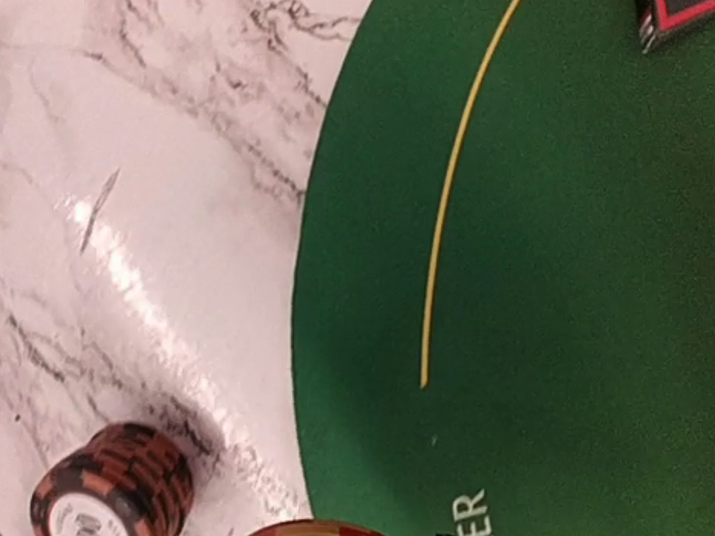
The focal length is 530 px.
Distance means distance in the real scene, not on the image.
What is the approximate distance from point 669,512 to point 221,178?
18.4 centimetres

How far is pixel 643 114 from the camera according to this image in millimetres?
142

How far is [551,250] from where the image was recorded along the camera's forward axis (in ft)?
0.475

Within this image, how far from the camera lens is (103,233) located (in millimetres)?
150

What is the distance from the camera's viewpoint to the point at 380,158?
0.476 feet

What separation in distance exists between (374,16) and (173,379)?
0.124m

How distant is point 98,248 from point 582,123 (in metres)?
0.151

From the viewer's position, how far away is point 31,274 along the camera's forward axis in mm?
152

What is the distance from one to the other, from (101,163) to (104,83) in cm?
2.6

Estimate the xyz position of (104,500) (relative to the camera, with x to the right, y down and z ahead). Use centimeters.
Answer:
(-6.4, 5.9, 11.5)

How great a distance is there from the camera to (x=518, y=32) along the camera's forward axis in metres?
0.142

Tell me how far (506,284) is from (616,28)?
0.089 m

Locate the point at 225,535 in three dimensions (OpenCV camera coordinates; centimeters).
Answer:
(-4.2, 8.7, 15.3)

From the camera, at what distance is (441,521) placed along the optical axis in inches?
5.87

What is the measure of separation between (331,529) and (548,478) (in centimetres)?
9.8

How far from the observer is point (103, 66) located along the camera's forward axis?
0.148 metres

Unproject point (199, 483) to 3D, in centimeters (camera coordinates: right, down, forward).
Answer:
(-4.9, 6.8, 15.3)

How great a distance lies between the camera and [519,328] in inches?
5.75
